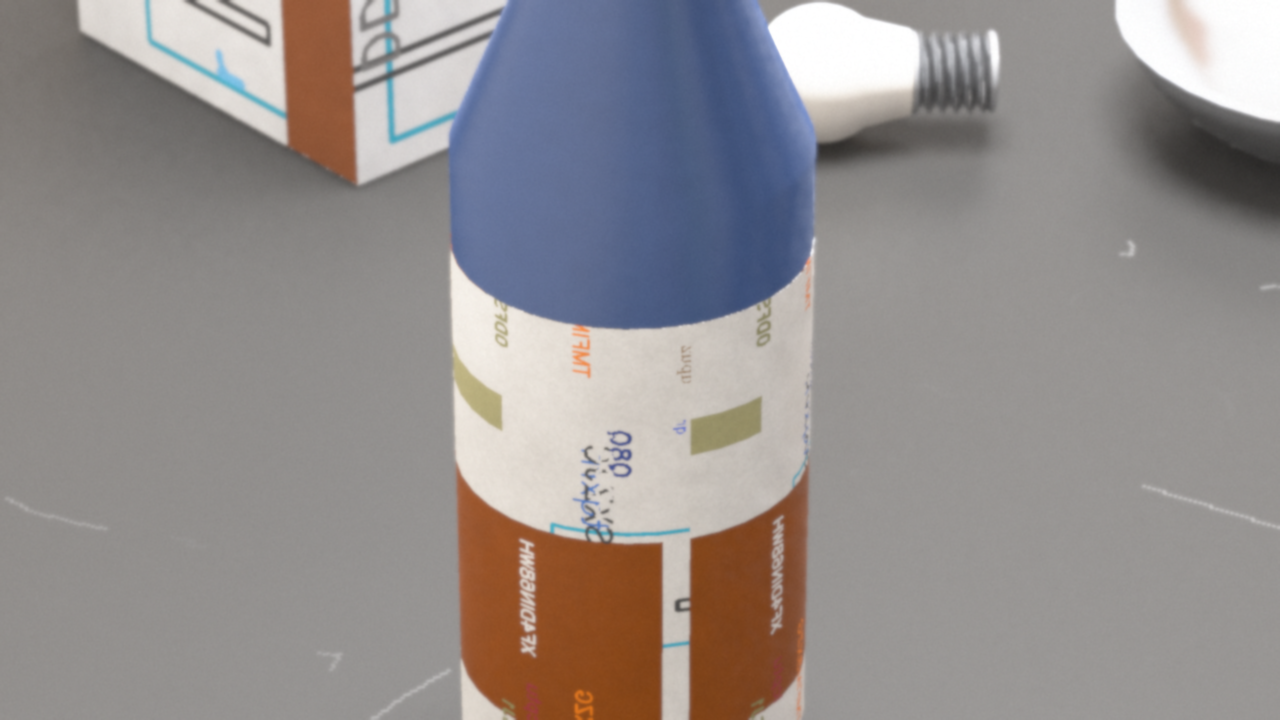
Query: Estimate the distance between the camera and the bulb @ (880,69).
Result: The depth at the bulb @ (880,69) is 880 mm.
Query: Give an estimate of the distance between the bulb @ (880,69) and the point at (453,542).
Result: A string stretched from the bulb @ (880,69) to the point at (453,542) would measure 162 mm.
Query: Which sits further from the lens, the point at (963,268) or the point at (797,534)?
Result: Checking the point at (797,534) against the point at (963,268), the farther from the camera turns out to be the point at (963,268).
